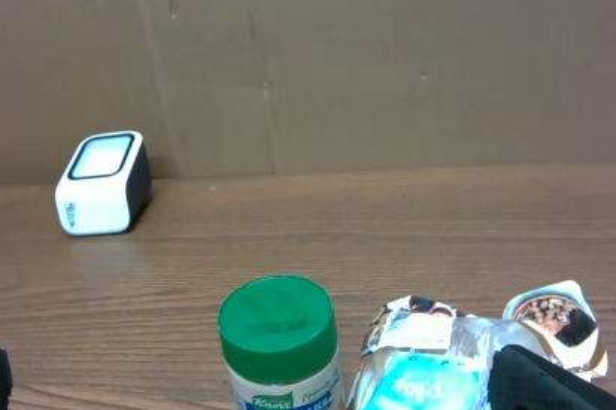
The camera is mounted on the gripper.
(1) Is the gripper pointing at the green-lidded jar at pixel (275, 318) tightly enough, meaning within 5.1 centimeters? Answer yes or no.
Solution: No.
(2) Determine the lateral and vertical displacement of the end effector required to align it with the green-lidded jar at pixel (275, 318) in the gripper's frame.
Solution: Right 0.7 centimeters / down 10.2 centimeters.
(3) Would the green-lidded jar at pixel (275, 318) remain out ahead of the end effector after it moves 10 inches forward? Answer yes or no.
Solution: No.
